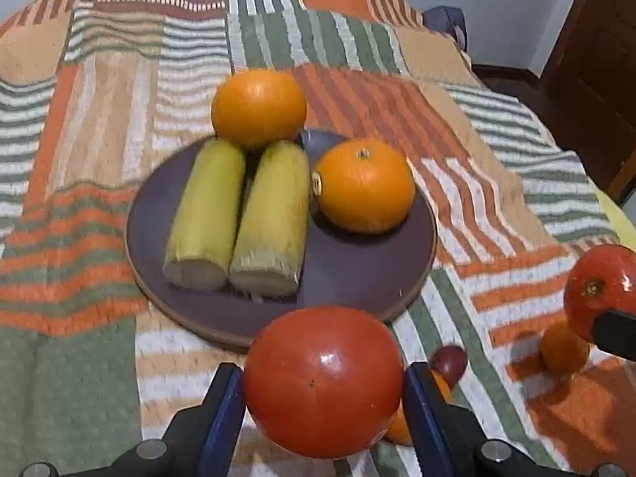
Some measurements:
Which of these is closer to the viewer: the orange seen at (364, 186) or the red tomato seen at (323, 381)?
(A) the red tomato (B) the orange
A
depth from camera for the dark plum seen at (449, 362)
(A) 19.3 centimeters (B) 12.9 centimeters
A
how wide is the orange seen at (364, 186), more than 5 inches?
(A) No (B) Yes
A
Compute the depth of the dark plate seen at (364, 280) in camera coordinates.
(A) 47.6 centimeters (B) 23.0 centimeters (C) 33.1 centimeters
B
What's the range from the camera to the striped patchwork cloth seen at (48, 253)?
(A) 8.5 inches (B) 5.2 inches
A
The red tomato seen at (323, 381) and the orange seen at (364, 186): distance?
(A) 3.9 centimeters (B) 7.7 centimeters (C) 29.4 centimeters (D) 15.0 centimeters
D
